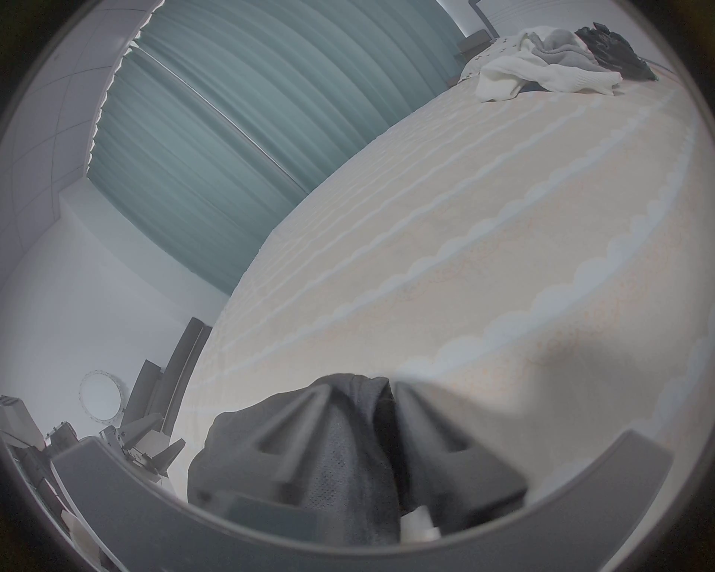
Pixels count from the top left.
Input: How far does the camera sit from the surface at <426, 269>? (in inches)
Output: That's 5.6 inches.
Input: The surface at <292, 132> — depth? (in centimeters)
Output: Somewhere near 108.9 centimeters.
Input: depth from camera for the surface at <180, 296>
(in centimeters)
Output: Looks like 161.2 centimeters.
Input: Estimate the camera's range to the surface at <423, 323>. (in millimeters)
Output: About 117 millimeters from the camera.
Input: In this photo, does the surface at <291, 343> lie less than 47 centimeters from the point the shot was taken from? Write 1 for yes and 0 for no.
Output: 1
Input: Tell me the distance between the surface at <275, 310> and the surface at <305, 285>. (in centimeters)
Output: Around 7.6 centimeters.
